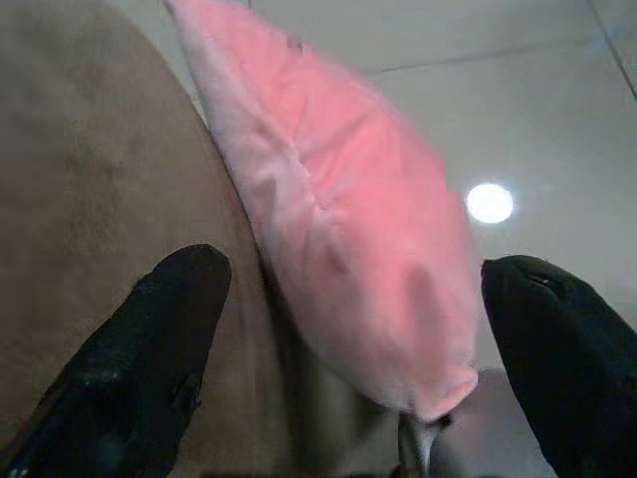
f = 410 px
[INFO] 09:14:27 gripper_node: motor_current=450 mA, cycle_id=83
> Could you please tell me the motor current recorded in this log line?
The recorded motor current is 450 mA.
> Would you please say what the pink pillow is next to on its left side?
The pink pillow is next to a large, brown, soft-looking surface.
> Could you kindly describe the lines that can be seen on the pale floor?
The floor has thin, dark, straight lines that look like joints between tiles.
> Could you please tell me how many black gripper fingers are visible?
Two gripper fingers.
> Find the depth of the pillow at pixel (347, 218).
18.9 cm
